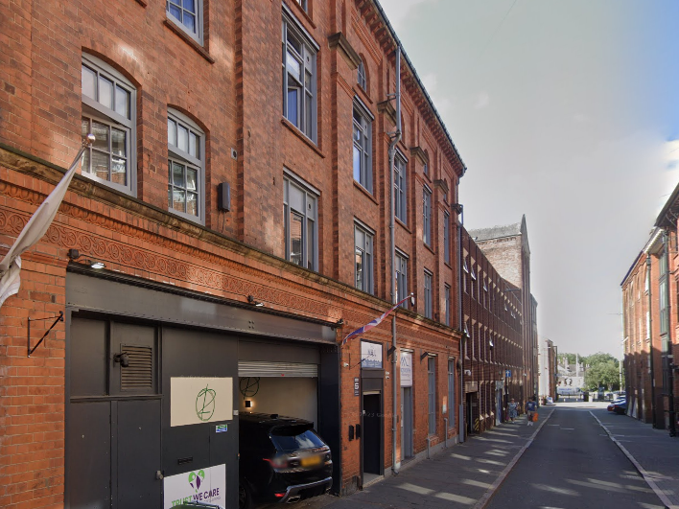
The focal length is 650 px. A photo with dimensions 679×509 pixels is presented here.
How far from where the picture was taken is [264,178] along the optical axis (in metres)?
11.2

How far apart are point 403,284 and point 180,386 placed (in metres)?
13.1

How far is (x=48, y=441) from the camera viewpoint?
244 inches

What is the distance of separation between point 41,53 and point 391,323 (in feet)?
43.2

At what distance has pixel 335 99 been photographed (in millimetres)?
15289

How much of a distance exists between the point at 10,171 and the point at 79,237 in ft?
3.66

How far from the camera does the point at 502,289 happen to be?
153 feet

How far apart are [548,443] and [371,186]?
1660 centimetres

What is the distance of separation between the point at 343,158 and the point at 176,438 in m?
8.56

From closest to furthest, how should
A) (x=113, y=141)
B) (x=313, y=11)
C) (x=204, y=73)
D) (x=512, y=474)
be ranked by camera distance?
(x=113, y=141), (x=204, y=73), (x=313, y=11), (x=512, y=474)

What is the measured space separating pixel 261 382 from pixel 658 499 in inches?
364

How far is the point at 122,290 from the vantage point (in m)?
7.53

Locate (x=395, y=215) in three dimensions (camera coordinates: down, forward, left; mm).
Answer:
(-1242, 20542, -1761)

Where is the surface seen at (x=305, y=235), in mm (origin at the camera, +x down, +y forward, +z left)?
(-409, 13770, 730)

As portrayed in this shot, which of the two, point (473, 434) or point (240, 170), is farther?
point (473, 434)

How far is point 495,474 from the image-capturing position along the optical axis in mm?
18140

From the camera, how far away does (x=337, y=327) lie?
14.3 metres

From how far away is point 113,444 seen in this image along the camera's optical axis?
7542mm

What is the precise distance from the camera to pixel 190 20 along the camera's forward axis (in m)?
9.81

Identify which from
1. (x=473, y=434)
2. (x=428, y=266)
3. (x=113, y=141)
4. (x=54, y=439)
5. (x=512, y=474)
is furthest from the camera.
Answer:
(x=473, y=434)

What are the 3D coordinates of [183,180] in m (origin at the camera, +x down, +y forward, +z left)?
(-1.07, 9.24, 2.25)

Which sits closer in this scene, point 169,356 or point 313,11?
point 169,356

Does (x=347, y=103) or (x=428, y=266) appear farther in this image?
(x=428, y=266)
